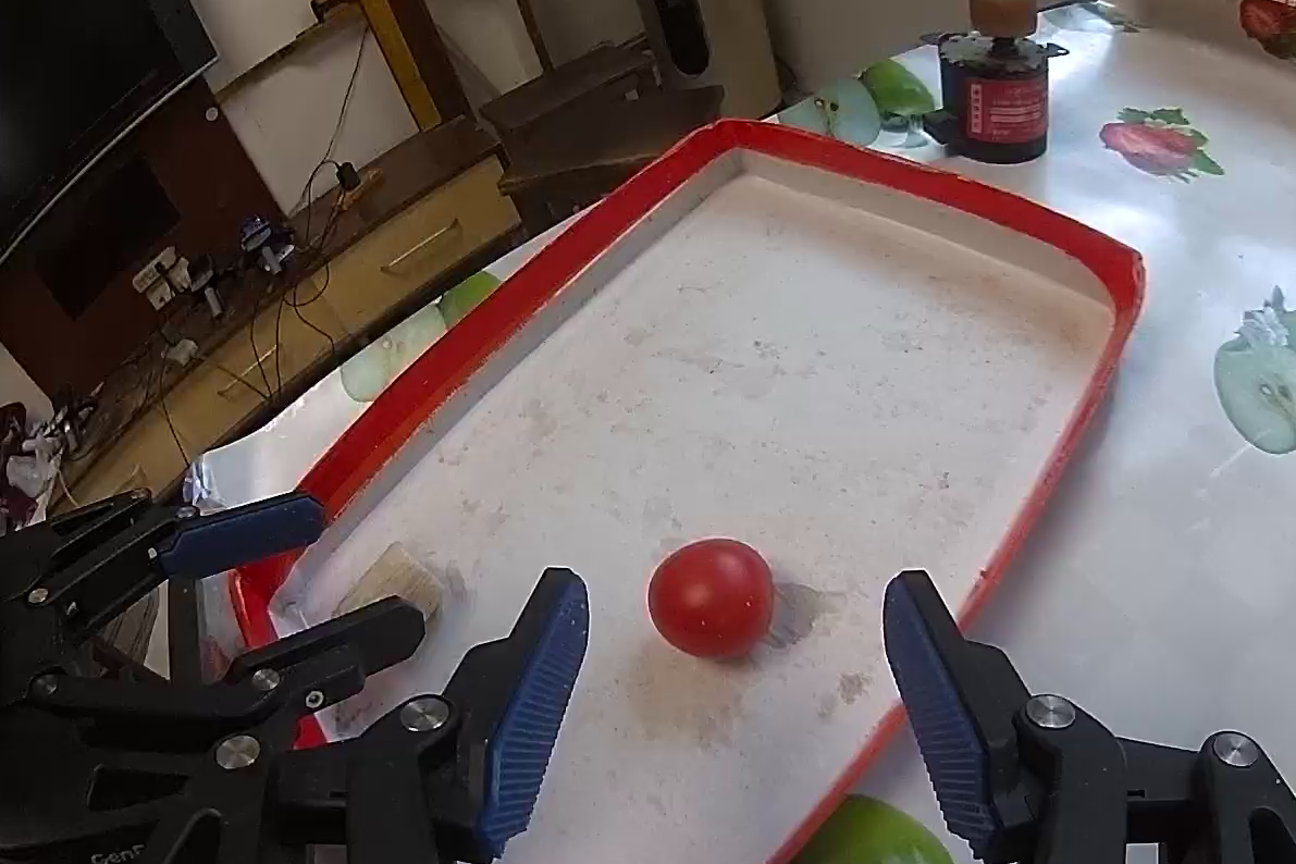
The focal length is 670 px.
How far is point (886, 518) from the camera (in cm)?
19.4
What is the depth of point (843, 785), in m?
0.127
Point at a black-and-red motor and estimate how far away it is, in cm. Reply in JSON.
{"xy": [998, 96], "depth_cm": 28.2}
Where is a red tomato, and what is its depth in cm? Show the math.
Position in the image: (710, 599)
Opposite edges: (648, 587), (774, 608)
Size in pixels = sqrt((774 - 648)**2 + (608 - 587)**2) = 128 px
True size ~ 3.3 cm
Depth = focal length * true size / size in pixels = 670 * 3.3 / 128 = 17.3 cm
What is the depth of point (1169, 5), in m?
0.383
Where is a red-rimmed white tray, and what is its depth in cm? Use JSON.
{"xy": [1041, 216], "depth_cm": 22.5}
